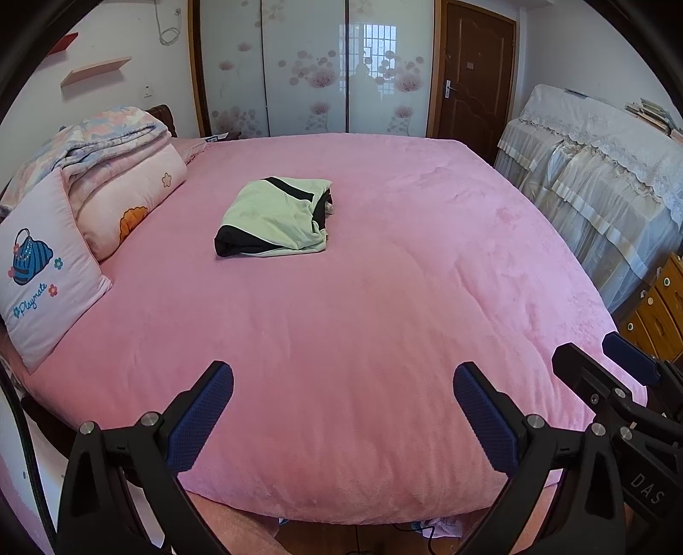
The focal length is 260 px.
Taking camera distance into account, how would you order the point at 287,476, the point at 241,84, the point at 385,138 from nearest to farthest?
the point at 287,476 → the point at 385,138 → the point at 241,84

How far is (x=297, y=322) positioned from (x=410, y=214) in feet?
1.489

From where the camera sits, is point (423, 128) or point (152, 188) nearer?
point (152, 188)

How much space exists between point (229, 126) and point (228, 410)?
8.341 ft

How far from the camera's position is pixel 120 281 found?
0.511m

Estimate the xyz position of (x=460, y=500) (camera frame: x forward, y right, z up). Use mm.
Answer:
(230, 156, -274)

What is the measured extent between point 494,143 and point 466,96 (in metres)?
0.687

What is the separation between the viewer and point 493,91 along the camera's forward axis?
1.911 meters

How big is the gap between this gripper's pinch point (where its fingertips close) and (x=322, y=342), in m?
0.280

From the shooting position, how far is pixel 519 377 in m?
0.340

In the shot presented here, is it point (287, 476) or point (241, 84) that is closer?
point (287, 476)

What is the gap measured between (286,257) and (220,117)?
229.6cm

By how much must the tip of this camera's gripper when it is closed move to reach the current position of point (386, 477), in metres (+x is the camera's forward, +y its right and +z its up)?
(0.131, 0.057, -0.199)

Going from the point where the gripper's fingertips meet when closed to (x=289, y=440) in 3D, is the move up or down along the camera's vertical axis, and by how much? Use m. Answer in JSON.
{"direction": "down", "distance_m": 0.162}

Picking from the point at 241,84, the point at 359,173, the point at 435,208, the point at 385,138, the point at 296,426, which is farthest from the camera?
the point at 241,84

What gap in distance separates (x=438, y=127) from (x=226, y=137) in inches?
86.52

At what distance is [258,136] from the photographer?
2.049m

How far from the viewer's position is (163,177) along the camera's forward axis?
80.1 centimetres

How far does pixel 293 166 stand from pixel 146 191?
1.998 ft

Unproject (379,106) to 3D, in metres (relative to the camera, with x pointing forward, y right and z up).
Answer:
(1.807, 0.333, 1.551)

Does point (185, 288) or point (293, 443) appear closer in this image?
point (293, 443)

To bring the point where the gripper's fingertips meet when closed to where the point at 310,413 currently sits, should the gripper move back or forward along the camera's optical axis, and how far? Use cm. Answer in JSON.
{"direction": "forward", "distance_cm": 19.4}

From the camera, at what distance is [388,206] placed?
0.717 meters

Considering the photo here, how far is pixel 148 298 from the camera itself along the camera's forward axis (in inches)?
18.54

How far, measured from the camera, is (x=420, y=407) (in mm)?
325

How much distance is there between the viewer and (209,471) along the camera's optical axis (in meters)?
0.256

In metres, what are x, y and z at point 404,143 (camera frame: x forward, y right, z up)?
(1.298, 0.368, 0.837)
